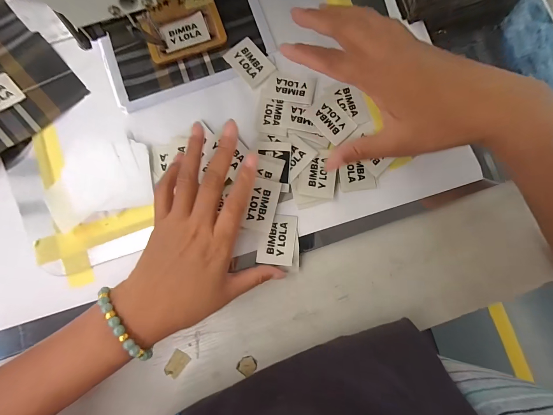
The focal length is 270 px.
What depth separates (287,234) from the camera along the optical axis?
25.9cm

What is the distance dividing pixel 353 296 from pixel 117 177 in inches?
10.36

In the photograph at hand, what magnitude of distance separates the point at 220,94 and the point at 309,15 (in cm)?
11.1

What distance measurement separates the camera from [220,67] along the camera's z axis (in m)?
0.28

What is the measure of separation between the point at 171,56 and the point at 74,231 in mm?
204

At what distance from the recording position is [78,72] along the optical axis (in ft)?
0.94

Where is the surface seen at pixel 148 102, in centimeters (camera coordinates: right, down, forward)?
(-13.5, -11.0, 28.1)

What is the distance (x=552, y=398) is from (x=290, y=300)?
0.617 ft

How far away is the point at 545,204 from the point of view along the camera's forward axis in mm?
222

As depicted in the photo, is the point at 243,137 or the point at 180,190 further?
the point at 243,137

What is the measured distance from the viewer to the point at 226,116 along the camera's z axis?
0.902ft

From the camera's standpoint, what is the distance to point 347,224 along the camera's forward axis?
10.58 inches

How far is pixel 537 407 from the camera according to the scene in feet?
0.47

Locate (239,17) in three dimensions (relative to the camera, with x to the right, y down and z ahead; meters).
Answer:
(-0.040, -0.207, 0.291)

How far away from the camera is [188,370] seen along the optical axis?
0.874ft

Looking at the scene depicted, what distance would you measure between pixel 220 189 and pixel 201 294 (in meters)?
0.09

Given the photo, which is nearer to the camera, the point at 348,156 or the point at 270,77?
the point at 348,156

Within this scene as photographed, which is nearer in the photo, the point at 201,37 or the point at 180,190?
the point at 180,190

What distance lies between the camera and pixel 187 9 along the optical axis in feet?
0.95

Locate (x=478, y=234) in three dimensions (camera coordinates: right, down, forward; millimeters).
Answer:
(212, 29, 279)
